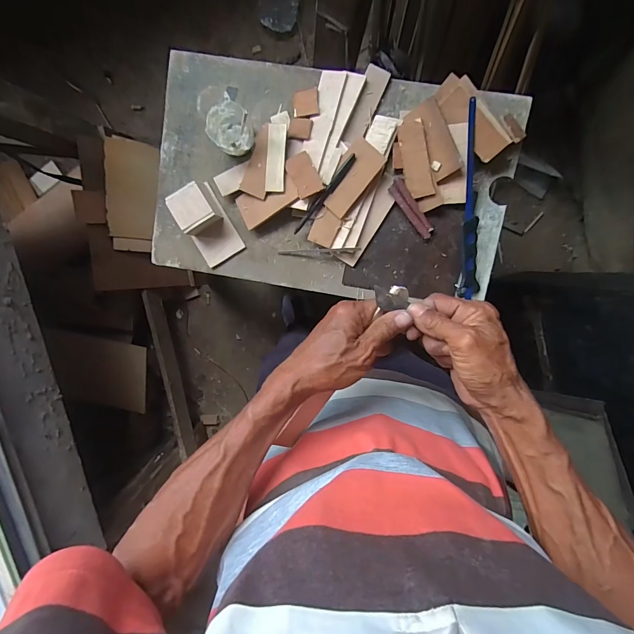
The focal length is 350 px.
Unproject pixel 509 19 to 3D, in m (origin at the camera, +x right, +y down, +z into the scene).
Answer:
(0.395, -0.610, 0.728)

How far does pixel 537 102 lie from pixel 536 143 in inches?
4.49

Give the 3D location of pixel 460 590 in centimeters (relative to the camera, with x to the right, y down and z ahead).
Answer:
(7.5, 14.2, 18.4)

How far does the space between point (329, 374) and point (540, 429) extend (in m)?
0.175

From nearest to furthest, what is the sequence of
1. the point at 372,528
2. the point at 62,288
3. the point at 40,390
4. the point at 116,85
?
the point at 372,528
the point at 40,390
the point at 116,85
the point at 62,288

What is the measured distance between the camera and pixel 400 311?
0.322m

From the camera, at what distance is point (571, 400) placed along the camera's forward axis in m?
0.687

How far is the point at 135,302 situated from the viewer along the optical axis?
43.99 inches

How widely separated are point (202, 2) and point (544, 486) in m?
1.407

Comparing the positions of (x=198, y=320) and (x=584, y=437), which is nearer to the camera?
(x=584, y=437)

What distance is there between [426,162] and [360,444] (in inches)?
16.82

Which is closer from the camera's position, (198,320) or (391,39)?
(391,39)

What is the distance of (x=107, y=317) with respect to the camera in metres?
1.281

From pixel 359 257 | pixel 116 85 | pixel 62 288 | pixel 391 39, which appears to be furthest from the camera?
pixel 62 288

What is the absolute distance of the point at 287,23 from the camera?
1.021 meters

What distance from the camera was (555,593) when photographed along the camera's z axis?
190mm

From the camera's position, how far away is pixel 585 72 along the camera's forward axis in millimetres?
898

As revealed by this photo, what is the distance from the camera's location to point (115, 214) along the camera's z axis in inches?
38.07

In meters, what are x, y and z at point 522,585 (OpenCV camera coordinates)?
(0.110, 0.144, 0.190)

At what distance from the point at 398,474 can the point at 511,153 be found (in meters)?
0.519

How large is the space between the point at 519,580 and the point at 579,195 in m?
1.116

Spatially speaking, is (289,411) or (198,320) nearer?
(289,411)

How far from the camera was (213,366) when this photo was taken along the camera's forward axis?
1.257 meters
